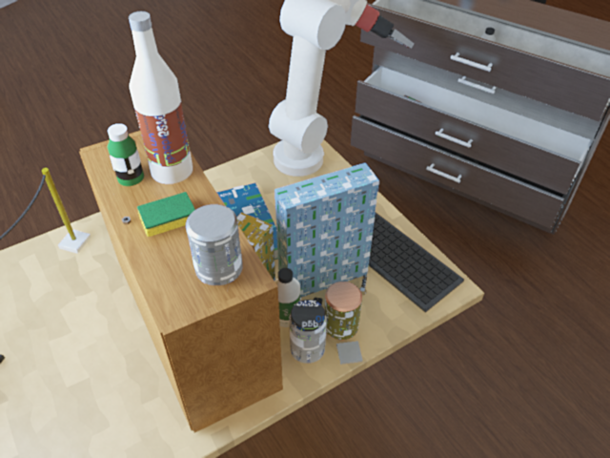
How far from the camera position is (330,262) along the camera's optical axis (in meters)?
1.256

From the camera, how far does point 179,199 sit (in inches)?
39.65

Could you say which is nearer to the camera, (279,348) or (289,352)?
(279,348)

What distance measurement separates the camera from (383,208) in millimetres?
1492

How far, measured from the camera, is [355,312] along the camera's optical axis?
116.2cm

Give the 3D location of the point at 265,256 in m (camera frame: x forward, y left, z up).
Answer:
(1.193, 0.080, -0.055)

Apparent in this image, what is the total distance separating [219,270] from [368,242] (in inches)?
18.29

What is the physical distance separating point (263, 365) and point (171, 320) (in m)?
0.246

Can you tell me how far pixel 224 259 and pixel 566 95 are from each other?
1.380 m

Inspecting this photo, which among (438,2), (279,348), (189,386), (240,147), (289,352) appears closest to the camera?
(189,386)

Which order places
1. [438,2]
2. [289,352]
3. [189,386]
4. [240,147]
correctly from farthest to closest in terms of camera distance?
[240,147]
[438,2]
[289,352]
[189,386]

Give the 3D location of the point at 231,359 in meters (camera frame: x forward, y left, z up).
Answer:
(0.983, 0.123, -0.217)

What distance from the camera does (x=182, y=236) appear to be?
3.224ft

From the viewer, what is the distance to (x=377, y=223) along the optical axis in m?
1.432

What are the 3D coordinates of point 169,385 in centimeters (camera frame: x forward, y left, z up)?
(115.4, 26.6, -30.7)

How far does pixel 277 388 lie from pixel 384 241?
1.466ft

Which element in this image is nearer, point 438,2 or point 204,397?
point 204,397

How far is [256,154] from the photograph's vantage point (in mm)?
1637

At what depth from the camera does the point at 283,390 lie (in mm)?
1148

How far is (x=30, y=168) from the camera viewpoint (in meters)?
2.578

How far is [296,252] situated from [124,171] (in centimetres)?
36.7

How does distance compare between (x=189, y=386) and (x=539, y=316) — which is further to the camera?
(x=539, y=316)

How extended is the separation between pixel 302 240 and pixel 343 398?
85.1 cm
